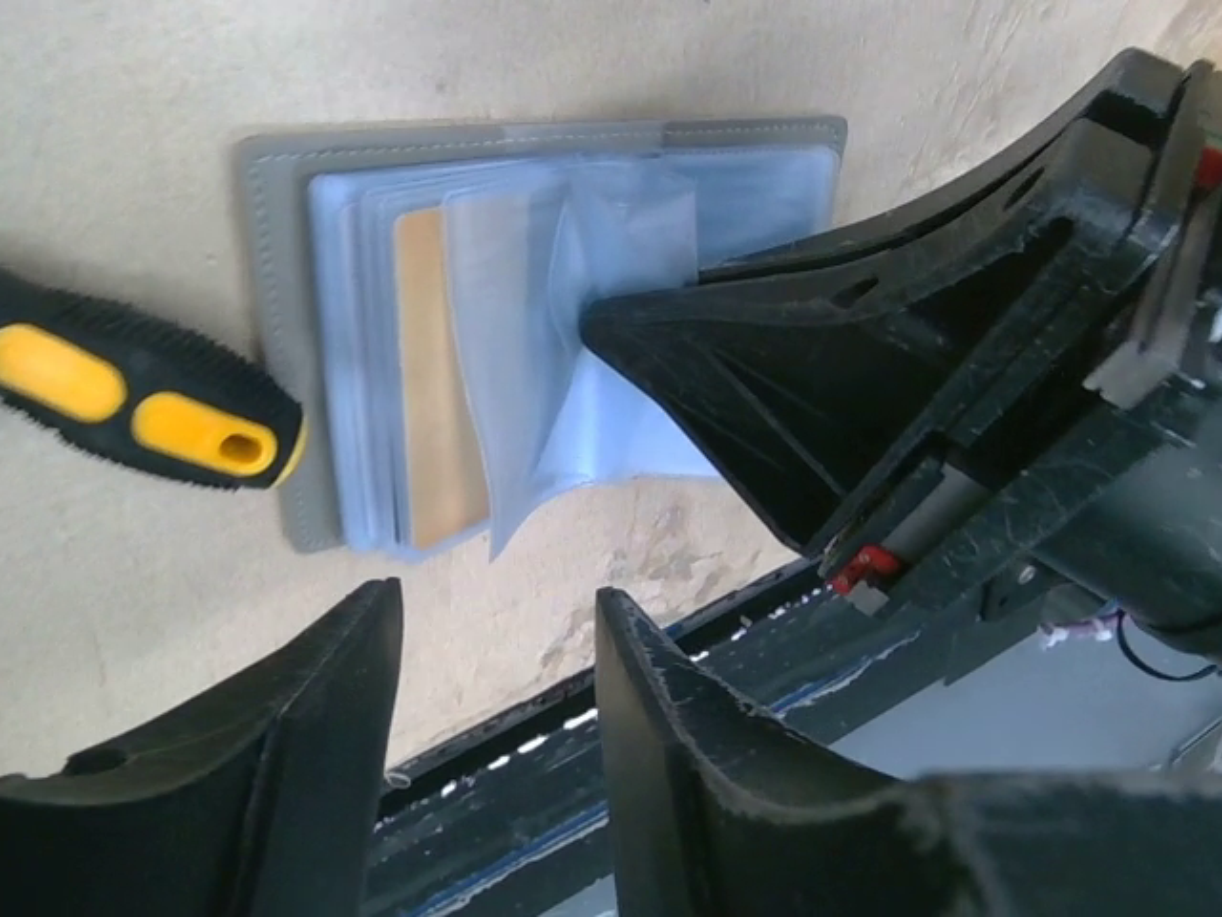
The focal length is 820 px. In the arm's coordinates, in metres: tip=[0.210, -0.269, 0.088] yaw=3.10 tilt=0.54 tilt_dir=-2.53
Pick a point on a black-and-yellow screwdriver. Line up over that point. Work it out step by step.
Black-and-yellow screwdriver: at (153, 400)
Going straight down, the gripper lands at: (379, 427)
Offset right in the image: about -0.049 m
Offset up in the image: about 0.028 m
Image right, in the arm's axes = (cos(yaw), sin(yaw)) = (cos(3.10), sin(3.10)) = (-0.999, 0.042)
Image up, in the arm's axes = (-sin(yaw), cos(yaw)) = (-0.042, -0.999)
Move = offset right * image right + offset up * image up = -0.049 * (-0.999, 0.042) + 0.028 * (-0.042, -0.999) = (0.048, -0.030) m
New position = tip + move = (0.210, -0.269) + (0.048, -0.030) = (0.258, -0.299) m
Distance to move = sqrt(0.048^2 + (-0.030)^2) = 0.057 m
Lined up already (within 0.02 m)? 0.057 >= 0.02, so no
